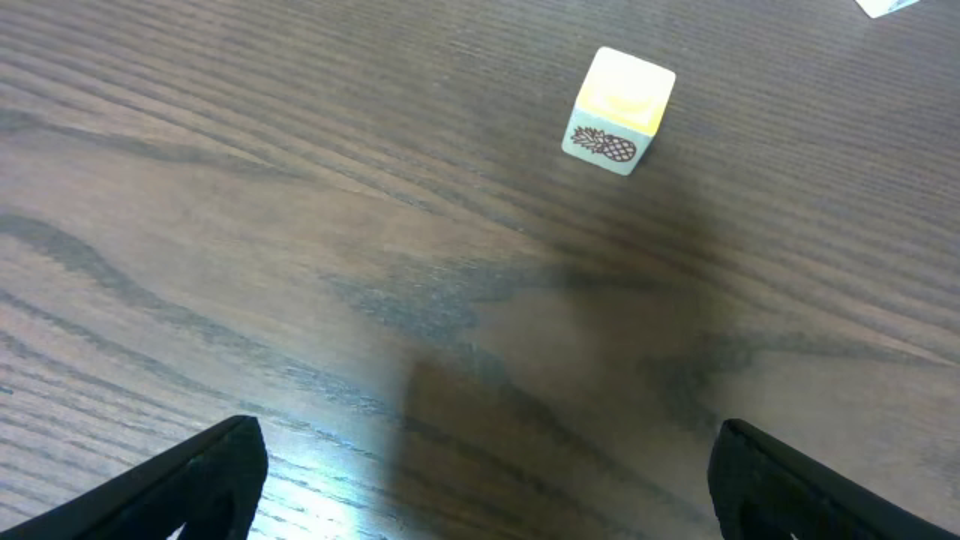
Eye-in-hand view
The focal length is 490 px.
lateral correction for the plain pale cube at (627,84) ... right
tool tip to the plain pale cube at (627,84) along axis ... 4.4 in
